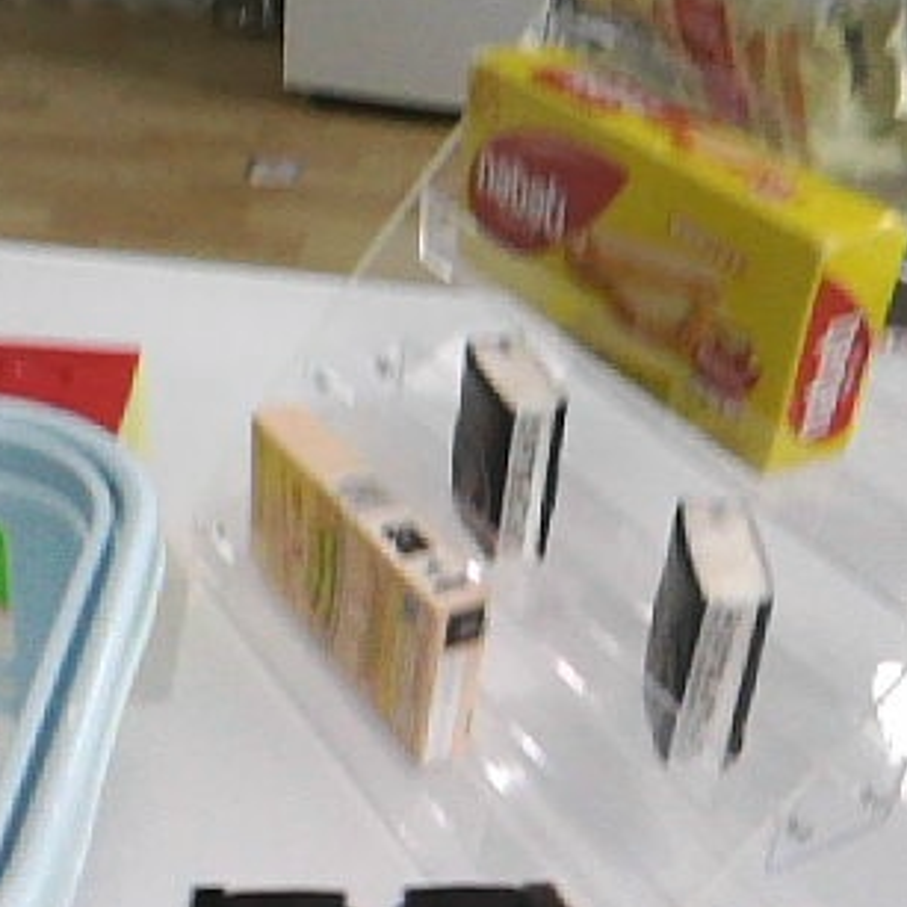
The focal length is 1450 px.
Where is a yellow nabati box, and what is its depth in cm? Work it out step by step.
Location: (716, 267)
Opposite edges: (609, 360), (724, 127)
Apparent size = √((724 − 609)² + (360 − 127)²) = 260 px
Real size ≈ 8.8 cm
Depth = focal length × real size ÷ apparent size = 1450 × 8.8 ÷ 260 = 49.1 cm
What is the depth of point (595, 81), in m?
0.535
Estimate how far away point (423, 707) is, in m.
0.545
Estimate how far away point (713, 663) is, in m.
0.444
